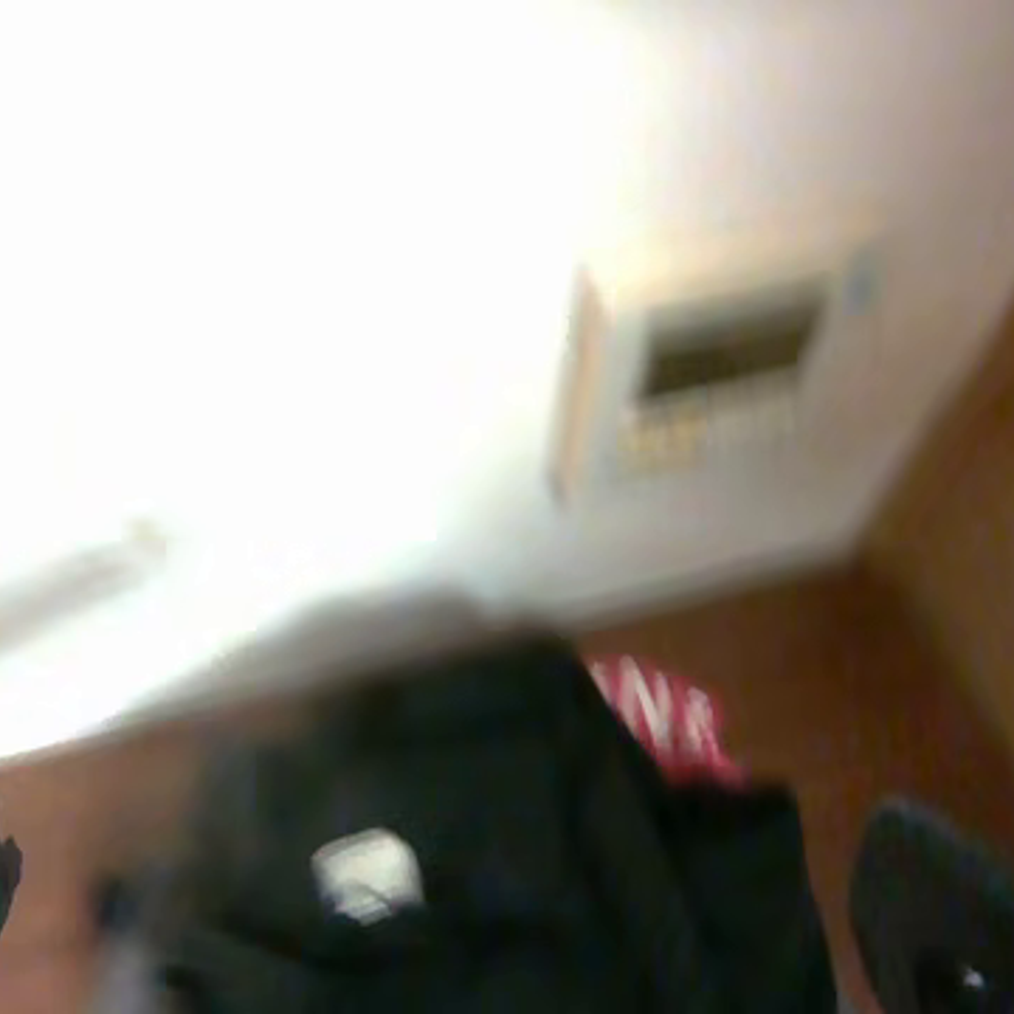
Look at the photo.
(1) Am I right that the small white logo is wider than 2 cm? (Y/N)
Solution: Y
(2) I'd like the distance from the camera to the black garment at 615,885. Answer in a sentence.
Solution: The range from the camera to the black garment at 615,885 is 33 cm.
(3) Measure how far the black garment at 615,885 and the small white logo at 364,868 are from each other. Answer in a sentence.
Solution: A straight line from the black garment at 615,885 to the small white logo at 364,868 would be 10 cm long.
